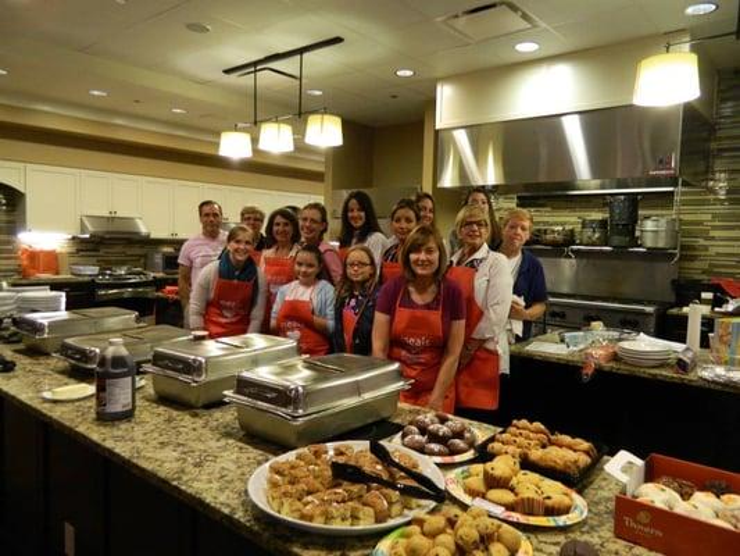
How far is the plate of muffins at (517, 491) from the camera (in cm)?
116.5
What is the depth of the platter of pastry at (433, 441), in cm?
146.8
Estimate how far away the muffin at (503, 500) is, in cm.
115.5
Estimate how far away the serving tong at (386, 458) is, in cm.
118.4
